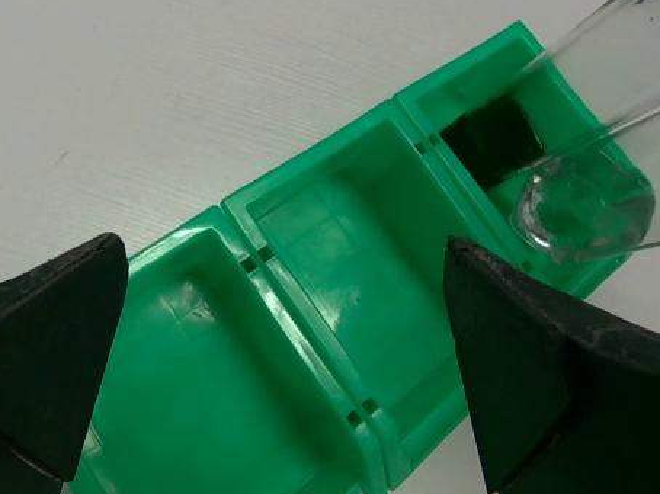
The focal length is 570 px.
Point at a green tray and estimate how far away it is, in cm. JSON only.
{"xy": [282, 382], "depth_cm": 31.5}
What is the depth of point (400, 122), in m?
0.328
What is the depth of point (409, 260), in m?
0.383
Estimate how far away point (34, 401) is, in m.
0.100
